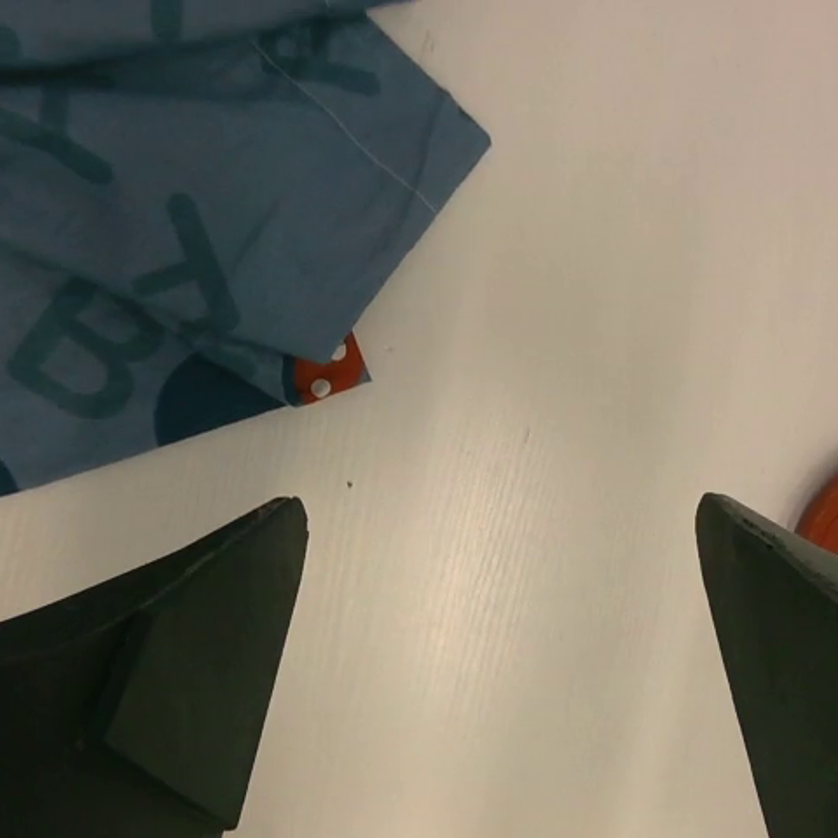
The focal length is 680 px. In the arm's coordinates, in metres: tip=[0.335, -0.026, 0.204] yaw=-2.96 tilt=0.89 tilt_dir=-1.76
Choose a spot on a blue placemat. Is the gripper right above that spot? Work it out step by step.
Blue placemat: at (154, 210)
Where the gripper would land: (344, 440)
Gap right in the image ≈ -0.076 m
Gap up in the image ≈ 0.092 m
Image right, in the arm's axes = (cos(yaw), sin(yaw)) = (cos(-2.96), sin(-2.96)) = (-0.984, -0.181)
Image up, in the arm's axes = (-sin(yaw), cos(yaw)) = (0.181, -0.984)
Move = gap right · image right + gap up · image up = -0.076 · (-0.984, -0.181) + 0.092 · (0.181, -0.984) = (0.091, -0.077) m
Goal = tip + move = (0.335, -0.026) + (0.091, -0.077) = (0.426, -0.103) m
Distance to move = √(0.091² + (-0.077)²) = 0.119 m
Lined up (within 0.02 m)? 0.119 ≥ 0.02, so no
